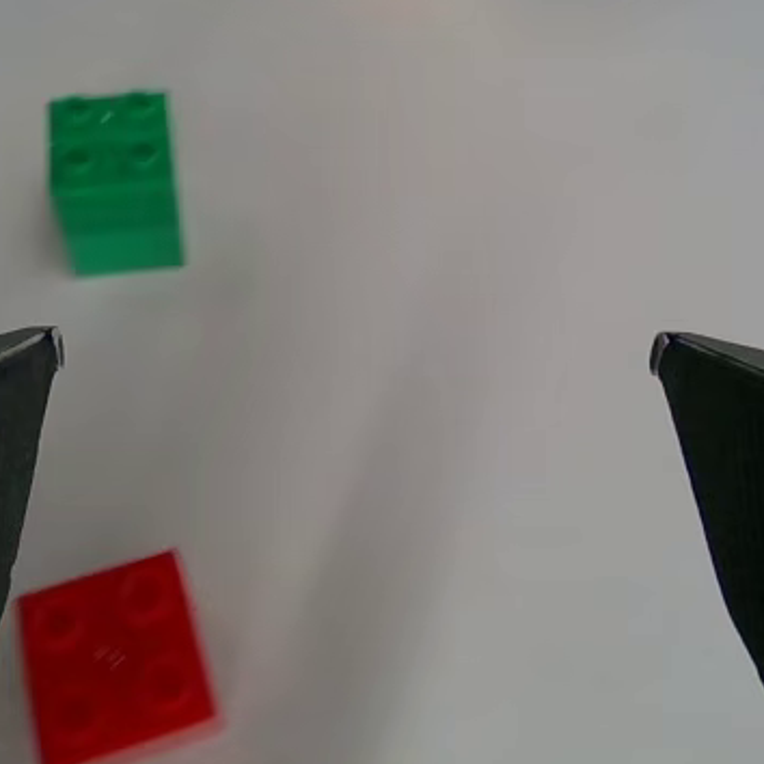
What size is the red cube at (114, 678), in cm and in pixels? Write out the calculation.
Physical size ≈ 3.0 cm
Edge pixels: (84, 576), (134, 746)
Apparent size = √((134 - 84)² + (746 - 576)²) = 177 px
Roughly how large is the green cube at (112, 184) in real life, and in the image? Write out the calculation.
Physical size ≈ 4.6 cm
Edge pixels: (103, 97), (122, 271)
Apparent size = √((122 - 103)² + (271 - 97)²) = 175 px
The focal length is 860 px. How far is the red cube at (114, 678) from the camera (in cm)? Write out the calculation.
Distance from the camera = focal length · physical size / apparent size = 860 · 3.0 / 177 = 14.6 cm
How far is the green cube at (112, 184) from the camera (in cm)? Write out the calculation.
Distance from the camera = focal length · physical size / apparent size = 860 · 4.6 / 175 = 22.6 cm
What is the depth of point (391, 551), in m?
0.198
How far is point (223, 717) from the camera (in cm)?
17.4
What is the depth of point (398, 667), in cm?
18.4
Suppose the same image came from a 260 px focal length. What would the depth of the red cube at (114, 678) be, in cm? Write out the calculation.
Distance from the camera = focal length · physical size / apparent size = 260 · 3.0 / 177 = 4.4 cm
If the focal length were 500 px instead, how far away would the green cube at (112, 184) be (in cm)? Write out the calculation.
Distance from the camera = focal length · physical size / apparent size = 500 · 4.6 / 175 = 13.1 cm
